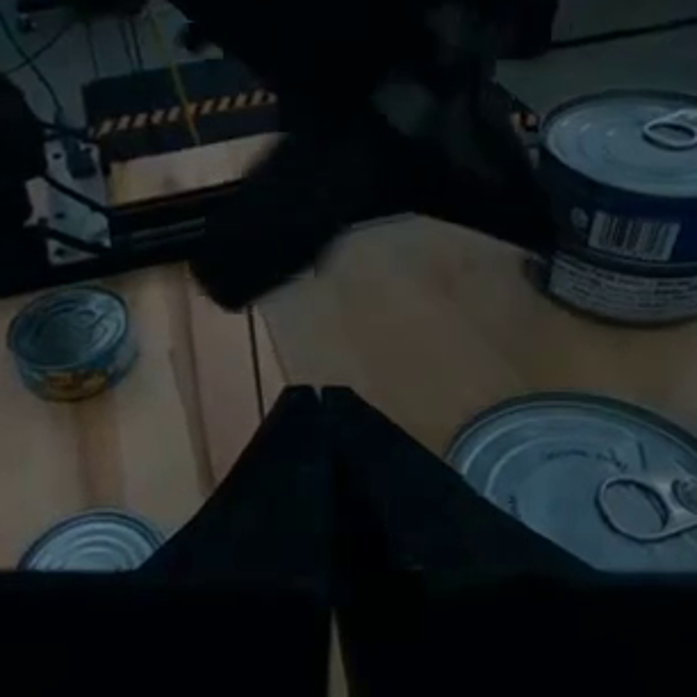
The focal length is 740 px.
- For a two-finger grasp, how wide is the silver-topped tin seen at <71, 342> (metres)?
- 0.079 metres
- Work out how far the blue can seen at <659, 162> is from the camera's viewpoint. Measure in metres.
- 0.287 metres
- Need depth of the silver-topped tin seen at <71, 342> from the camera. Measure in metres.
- 0.498 metres
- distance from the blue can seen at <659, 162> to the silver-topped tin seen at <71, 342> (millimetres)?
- 360 millimetres
